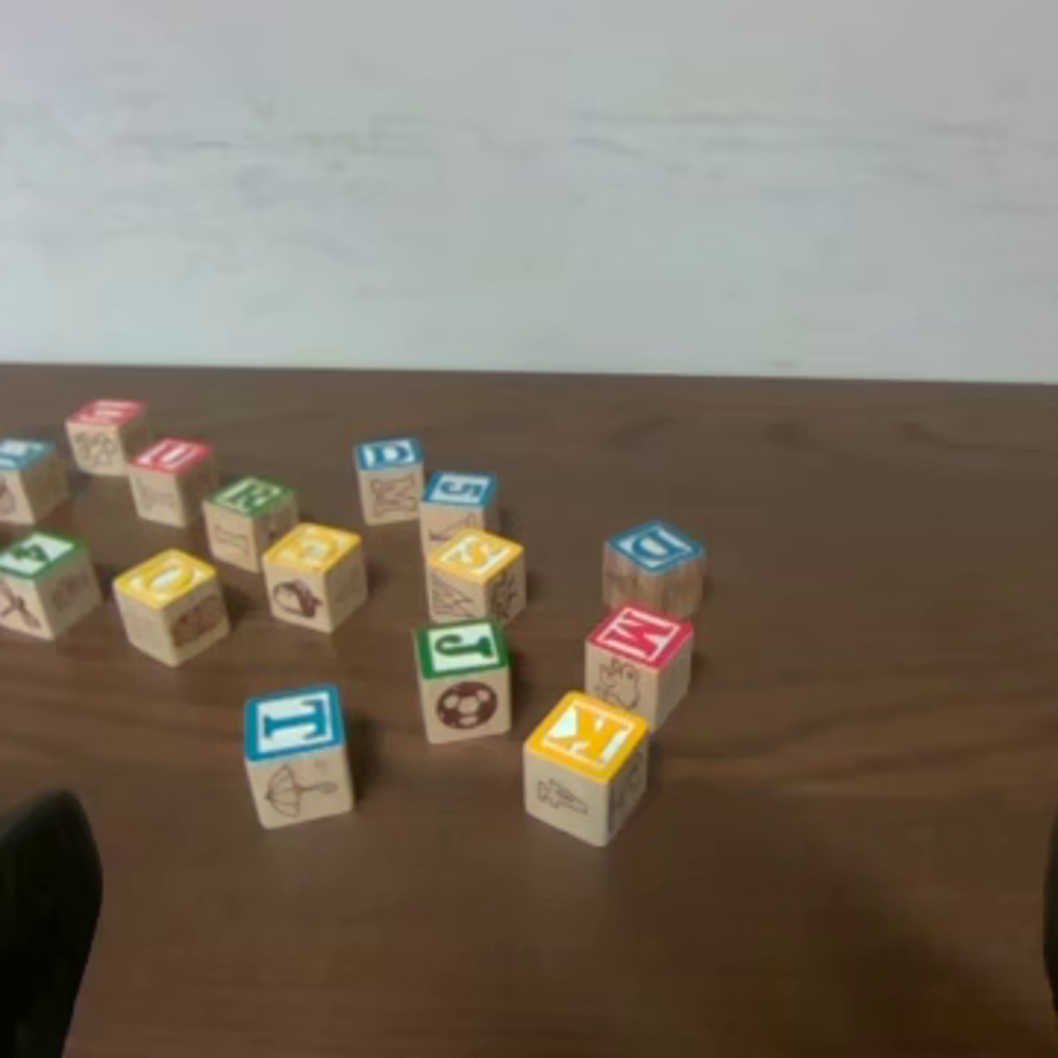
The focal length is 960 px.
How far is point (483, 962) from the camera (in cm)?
26.4
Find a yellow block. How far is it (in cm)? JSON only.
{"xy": [589, 736], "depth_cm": 29.7}
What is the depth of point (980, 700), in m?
0.354
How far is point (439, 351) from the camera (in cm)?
61.3
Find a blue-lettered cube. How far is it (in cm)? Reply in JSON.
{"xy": [653, 556], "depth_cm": 38.2}
